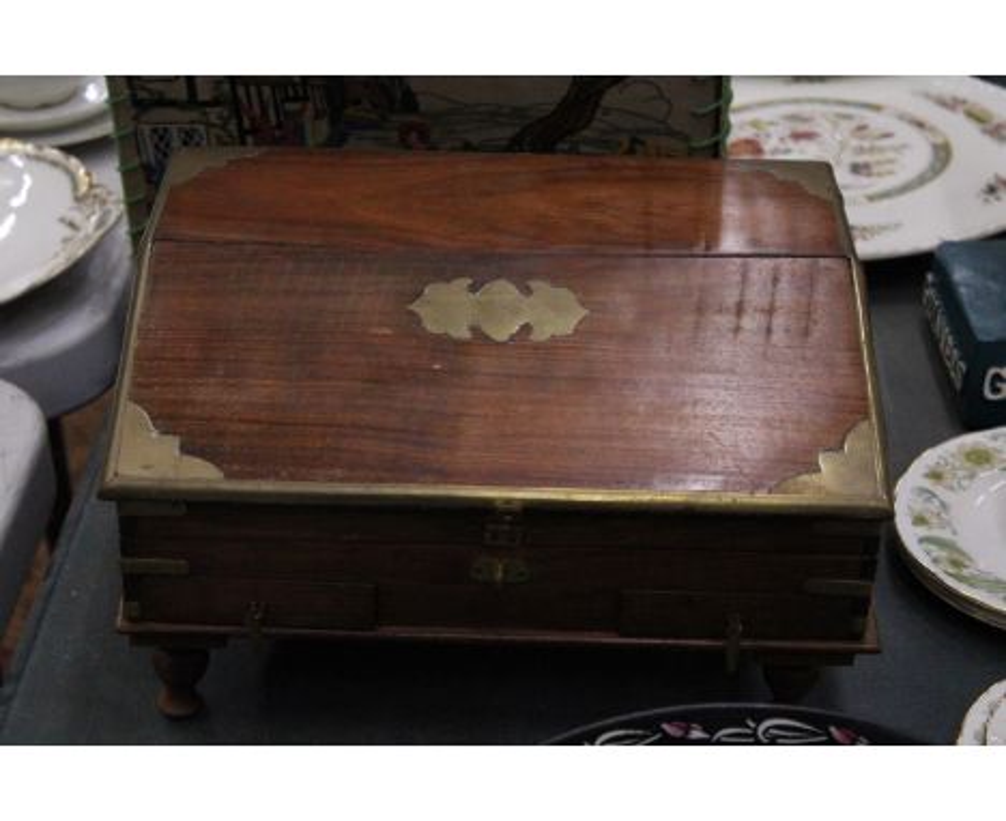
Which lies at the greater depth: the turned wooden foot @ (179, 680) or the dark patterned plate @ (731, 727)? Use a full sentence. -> Of the two, the turned wooden foot @ (179, 680) and the dark patterned plate @ (731, 727), the farther is the turned wooden foot.
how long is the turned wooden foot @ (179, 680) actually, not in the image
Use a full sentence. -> The overall length of the turned wooden foot @ (179, 680) works out to 3.7 centimeters.
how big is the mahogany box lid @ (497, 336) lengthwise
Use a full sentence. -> The longest measurement of the mahogany box lid @ (497, 336) is around 38.7 centimeters.
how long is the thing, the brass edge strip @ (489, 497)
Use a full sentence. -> The longest measurement of the brass edge strip @ (489, 497) is around 38.9 centimeters.
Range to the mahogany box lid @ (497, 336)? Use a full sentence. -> The mahogany box lid @ (497, 336) is at a depth of 120.2 centimeters.
